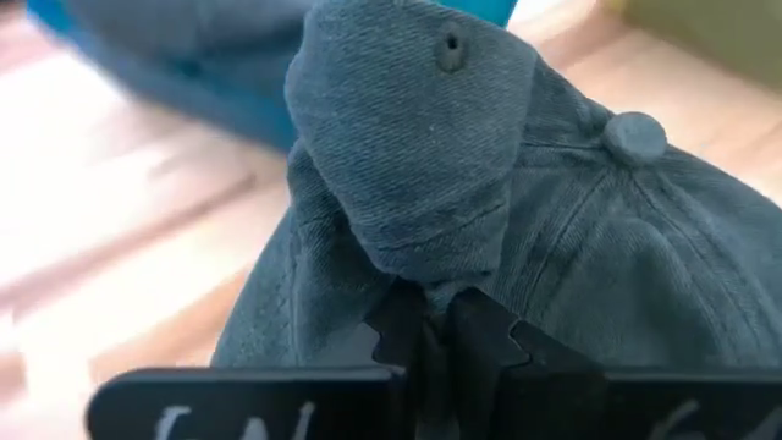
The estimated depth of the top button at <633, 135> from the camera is 11cm.
